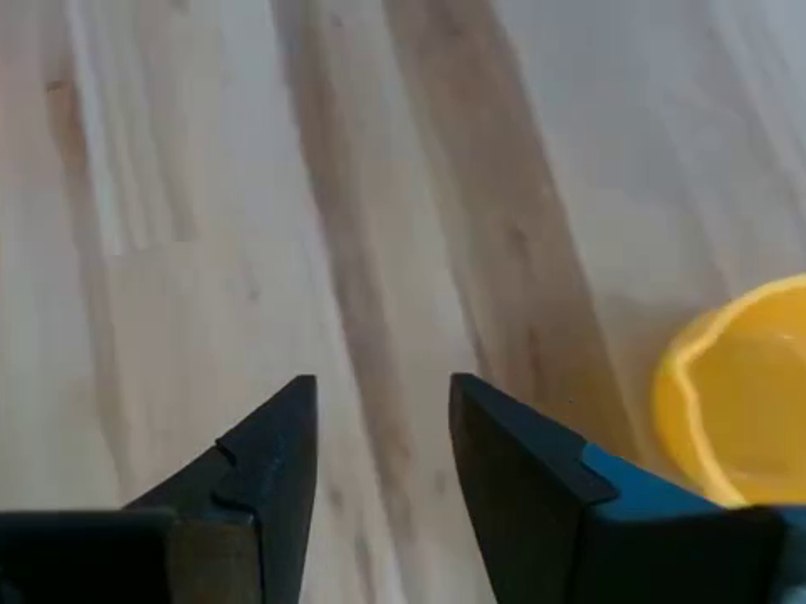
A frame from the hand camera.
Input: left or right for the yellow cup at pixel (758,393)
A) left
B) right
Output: B) right
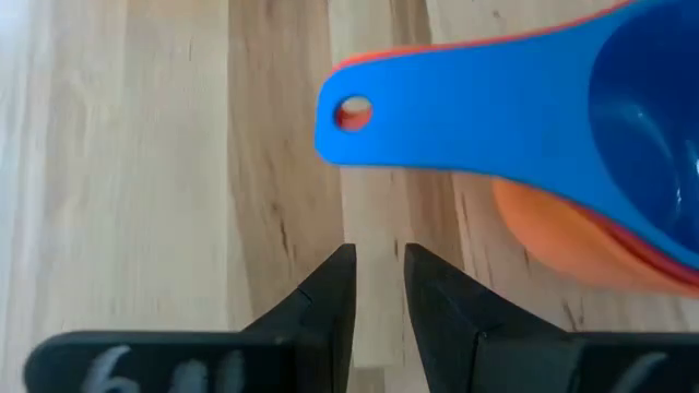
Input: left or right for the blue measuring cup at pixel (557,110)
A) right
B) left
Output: A) right
